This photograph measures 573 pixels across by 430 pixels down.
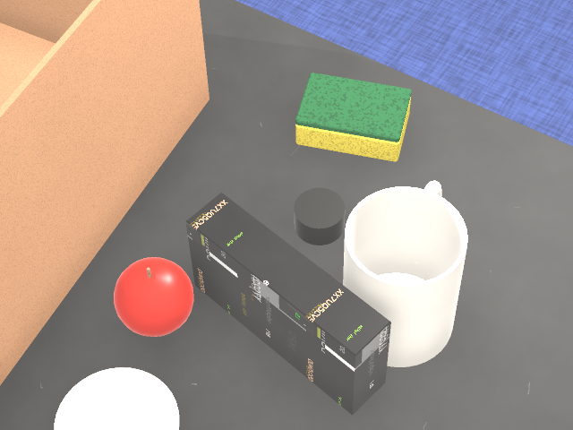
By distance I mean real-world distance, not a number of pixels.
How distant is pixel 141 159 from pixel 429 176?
23.9cm

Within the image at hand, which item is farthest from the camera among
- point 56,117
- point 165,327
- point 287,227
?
point 287,227

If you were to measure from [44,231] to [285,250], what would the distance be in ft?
0.576

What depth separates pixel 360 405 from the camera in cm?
87.1

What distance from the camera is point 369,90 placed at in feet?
3.336

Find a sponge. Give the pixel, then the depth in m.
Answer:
[353, 116], 1.000 m

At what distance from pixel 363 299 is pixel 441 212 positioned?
0.085 metres

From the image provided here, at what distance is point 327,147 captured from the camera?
1.016 m

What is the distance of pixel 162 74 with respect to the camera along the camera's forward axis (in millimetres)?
951

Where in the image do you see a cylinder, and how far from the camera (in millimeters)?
(319, 216), 950 millimeters

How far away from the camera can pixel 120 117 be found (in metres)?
0.911

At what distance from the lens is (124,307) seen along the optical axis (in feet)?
2.889

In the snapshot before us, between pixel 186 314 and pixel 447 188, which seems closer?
pixel 186 314

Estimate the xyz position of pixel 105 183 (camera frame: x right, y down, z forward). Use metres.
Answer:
(-0.141, -0.025, 0.928)

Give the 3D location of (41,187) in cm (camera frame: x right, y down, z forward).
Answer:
(-17.2, -1.9, 83.9)

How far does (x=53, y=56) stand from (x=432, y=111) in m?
0.381

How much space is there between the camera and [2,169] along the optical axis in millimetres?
782

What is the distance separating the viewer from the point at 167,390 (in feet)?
2.893

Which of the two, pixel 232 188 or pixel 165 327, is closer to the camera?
pixel 165 327
